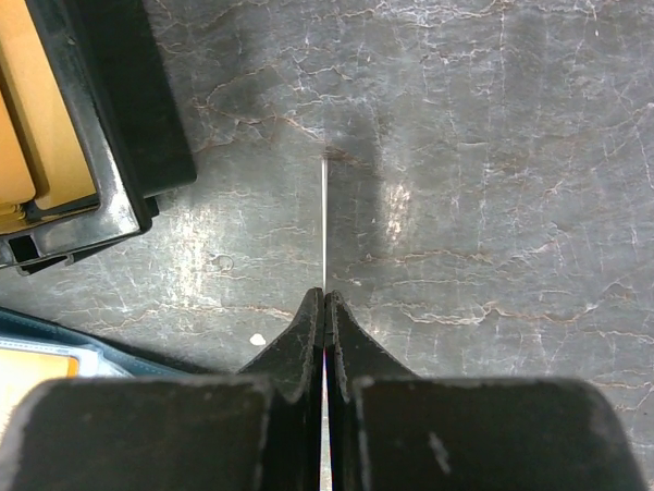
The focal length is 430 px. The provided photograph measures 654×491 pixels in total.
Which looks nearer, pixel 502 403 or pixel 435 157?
pixel 502 403

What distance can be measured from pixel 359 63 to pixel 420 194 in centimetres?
6.0

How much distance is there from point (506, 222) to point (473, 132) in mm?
43

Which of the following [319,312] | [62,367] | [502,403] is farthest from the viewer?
[62,367]

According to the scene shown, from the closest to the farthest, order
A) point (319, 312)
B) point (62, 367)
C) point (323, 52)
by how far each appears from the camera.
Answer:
point (319, 312), point (323, 52), point (62, 367)

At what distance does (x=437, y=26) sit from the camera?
0.17 m

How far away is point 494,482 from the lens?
29mm

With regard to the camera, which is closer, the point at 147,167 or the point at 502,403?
the point at 502,403

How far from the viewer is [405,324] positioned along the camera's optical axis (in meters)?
0.20

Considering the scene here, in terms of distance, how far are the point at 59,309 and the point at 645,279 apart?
0.28 meters

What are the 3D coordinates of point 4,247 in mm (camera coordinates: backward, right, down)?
(-117, -89, 1)

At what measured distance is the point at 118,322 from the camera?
0.21 m

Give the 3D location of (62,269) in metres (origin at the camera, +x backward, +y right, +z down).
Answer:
(-0.203, -0.126, 0.011)

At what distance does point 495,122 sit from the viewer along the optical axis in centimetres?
17.9

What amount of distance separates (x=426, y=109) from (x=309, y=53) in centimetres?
5.3

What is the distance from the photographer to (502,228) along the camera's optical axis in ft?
0.62

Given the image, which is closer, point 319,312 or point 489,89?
point 319,312

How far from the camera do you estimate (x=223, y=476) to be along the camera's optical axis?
0.097 ft

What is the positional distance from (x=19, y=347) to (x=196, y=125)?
13.5 cm

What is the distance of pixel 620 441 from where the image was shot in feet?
0.10

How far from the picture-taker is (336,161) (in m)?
0.19

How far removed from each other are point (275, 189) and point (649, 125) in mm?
161

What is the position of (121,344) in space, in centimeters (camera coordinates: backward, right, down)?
(-21.1, -10.3, 4.9)
